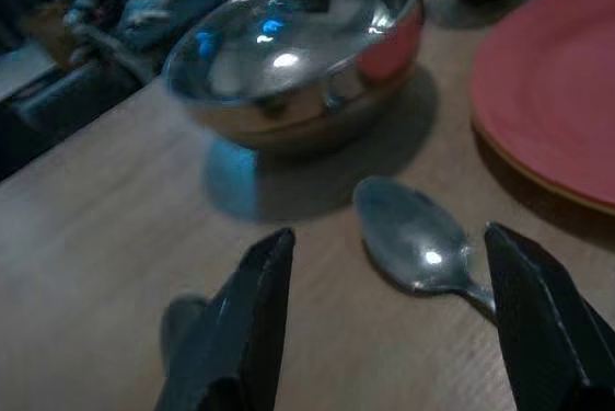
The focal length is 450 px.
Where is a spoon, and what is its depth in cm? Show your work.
Pixel: (416, 241)
Edge pixels: (396, 283), (457, 222)
Apparent size = sqrt((457 - 396)^2 + (283 - 222)^2) = 86 px
Real size ≈ 3.9 cm
Distance from the camera = focal length * real size / apparent size = 450 * 3.9 / 86 = 20.4 cm
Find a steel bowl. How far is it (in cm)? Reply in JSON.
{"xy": [316, 53], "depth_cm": 32.2}
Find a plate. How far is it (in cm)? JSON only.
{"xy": [583, 77], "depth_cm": 24.7}
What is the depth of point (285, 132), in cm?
24.2
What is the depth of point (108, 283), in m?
0.26
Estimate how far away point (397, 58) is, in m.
0.23
